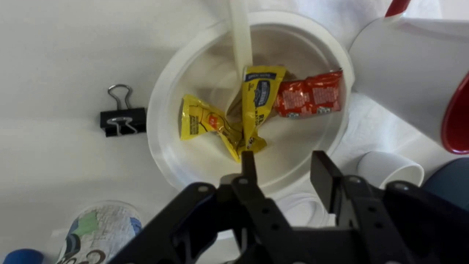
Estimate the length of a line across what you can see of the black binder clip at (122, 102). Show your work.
Actual size ≈ 4.0 cm
Edge pixels: (122, 84), (122, 135)
Apparent size = 135 - 84 = 51 px
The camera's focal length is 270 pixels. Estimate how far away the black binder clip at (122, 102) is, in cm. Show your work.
Depth = focal length · actual size / apparent size = 270 · 4.0 / 51 = 21.2 cm
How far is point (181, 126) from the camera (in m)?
0.201
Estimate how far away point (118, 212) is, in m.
0.243
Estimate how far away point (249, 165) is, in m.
0.144
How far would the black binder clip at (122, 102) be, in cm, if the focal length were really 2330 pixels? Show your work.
Depth = focal length · actual size / apparent size = 2330 · 4.0 / 51 = 182.7 cm
